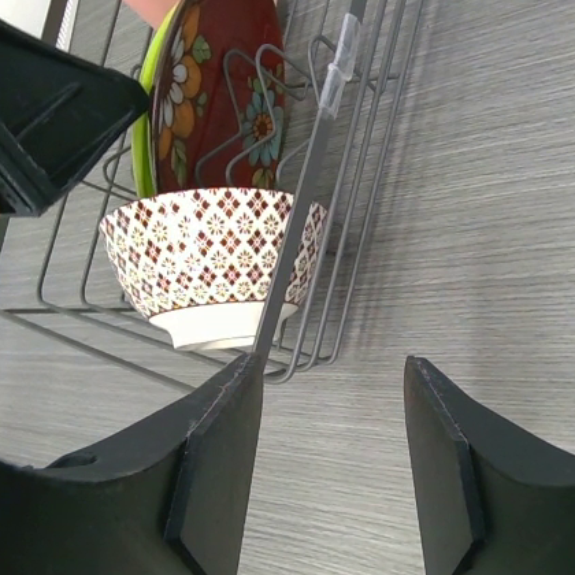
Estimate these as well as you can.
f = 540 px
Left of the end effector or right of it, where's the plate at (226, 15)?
Going by the photo, left.
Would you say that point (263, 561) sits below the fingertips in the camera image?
Yes.
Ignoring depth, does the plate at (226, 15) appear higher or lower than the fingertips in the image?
The plate at (226, 15) is higher in the image.
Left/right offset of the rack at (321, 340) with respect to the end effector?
Best guess: 9 mm to the left.
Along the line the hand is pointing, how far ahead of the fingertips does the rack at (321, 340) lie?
Close to 106 mm.
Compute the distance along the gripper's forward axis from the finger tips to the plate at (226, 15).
I'd say 212 mm.
